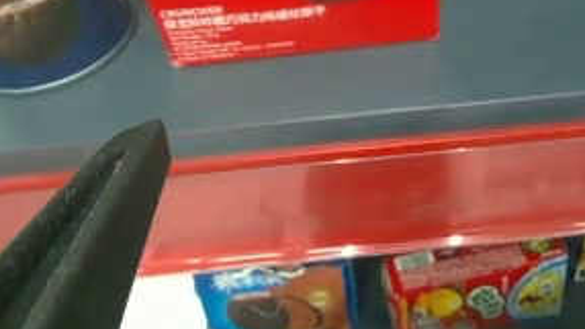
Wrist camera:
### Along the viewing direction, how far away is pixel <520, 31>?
Around 0.229 m.

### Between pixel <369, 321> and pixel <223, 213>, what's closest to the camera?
Pixel <223, 213> is in front.

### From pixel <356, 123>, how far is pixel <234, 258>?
Estimated: 0.059 m.

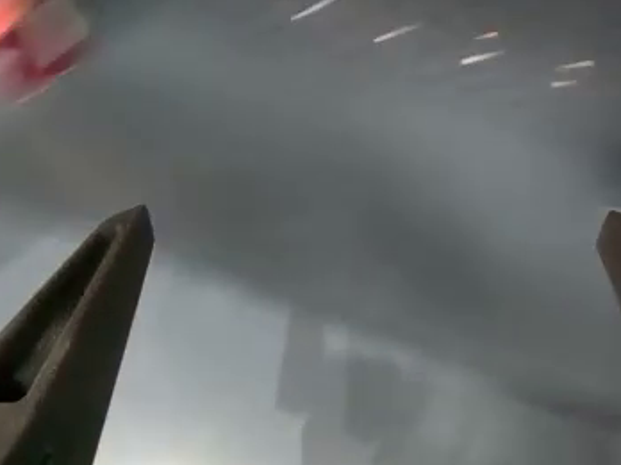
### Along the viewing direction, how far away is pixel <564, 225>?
Around 0.326 m.

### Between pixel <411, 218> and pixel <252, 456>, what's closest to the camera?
Pixel <252, 456> is in front.

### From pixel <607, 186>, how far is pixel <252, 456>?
Estimated: 0.253 m.

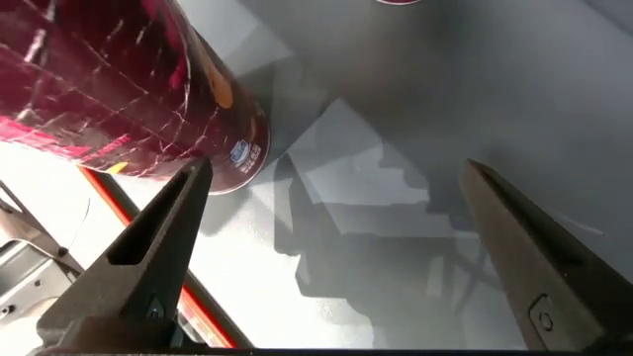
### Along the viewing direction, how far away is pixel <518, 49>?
Around 0.228 m.

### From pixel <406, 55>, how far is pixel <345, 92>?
Estimated: 0.053 m.

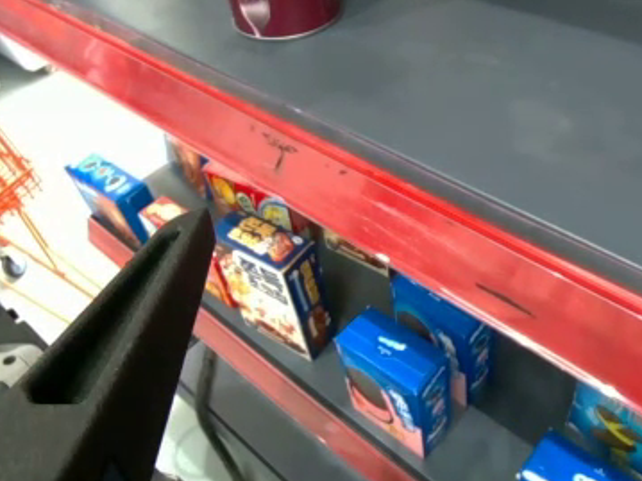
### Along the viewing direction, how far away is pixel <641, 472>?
Around 0.511 m.

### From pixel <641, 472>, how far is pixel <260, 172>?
Estimated: 0.460 m.

